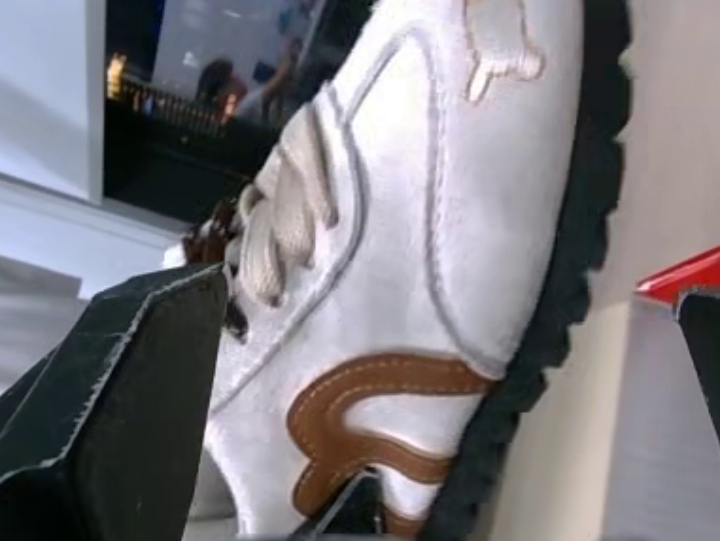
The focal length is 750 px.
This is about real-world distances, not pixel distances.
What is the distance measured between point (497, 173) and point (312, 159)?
0.132 feet

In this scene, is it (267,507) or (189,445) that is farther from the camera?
(267,507)

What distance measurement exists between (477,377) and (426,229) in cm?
3.0

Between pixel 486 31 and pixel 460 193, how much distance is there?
0.03m

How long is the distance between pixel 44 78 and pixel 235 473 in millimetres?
1199

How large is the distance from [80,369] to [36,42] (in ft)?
3.92

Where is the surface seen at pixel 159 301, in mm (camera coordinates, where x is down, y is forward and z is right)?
(3, 80, -21)

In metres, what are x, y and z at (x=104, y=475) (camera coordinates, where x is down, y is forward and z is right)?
(0.017, 0.064, -0.021)

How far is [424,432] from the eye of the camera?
0.15 m

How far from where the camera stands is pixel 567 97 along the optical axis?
131mm

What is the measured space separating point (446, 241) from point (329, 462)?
5.5 cm

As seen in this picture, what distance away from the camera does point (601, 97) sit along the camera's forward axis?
134 mm

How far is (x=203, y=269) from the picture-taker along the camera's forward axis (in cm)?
9.9

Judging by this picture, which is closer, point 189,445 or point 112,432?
point 112,432

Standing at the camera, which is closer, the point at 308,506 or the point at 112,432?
the point at 112,432

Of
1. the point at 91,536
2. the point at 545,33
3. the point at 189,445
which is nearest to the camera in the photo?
the point at 91,536

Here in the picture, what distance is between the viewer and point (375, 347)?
0.485ft

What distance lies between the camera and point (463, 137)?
0.14m

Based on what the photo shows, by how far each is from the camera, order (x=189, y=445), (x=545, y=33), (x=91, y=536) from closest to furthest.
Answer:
(x=91, y=536)
(x=189, y=445)
(x=545, y=33)

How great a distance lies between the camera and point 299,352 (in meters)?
0.15

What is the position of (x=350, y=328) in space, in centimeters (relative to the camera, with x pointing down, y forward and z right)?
(1.1, 14.9, -0.2)

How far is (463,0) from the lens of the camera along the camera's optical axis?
0.14 m

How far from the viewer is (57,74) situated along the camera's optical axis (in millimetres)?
1187
